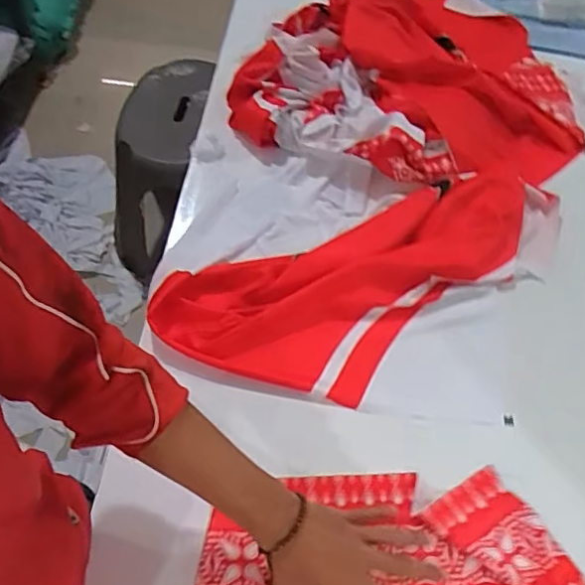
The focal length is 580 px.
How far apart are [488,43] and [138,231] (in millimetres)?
958

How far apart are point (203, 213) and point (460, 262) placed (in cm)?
36.7

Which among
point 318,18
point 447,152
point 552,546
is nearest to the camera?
point 552,546

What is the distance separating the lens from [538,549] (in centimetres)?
61.1

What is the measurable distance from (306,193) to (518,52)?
0.47 metres

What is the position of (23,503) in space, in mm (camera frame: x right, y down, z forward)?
(-187, 146, 390)

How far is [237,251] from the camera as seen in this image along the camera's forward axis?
0.80m

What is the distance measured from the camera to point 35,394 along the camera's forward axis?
18.33 inches

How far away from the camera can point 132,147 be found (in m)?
1.37

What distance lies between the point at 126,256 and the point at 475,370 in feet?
3.97

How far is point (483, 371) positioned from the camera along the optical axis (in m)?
0.72

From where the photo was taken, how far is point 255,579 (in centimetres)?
58.1

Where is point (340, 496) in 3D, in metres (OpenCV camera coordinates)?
(0.052, 0.222, 0.635)

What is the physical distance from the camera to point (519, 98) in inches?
35.03

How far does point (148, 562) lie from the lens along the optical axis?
0.59 metres

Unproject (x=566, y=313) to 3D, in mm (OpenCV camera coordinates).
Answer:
(346, 27, 760)

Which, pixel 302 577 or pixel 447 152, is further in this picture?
pixel 447 152

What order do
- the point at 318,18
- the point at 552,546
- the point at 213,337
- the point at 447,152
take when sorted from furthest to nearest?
1. the point at 318,18
2. the point at 447,152
3. the point at 213,337
4. the point at 552,546

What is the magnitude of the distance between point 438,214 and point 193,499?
46.5cm

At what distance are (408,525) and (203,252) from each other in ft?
1.45

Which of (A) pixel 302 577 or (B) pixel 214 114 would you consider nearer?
(A) pixel 302 577

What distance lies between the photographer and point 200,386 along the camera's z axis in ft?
2.23
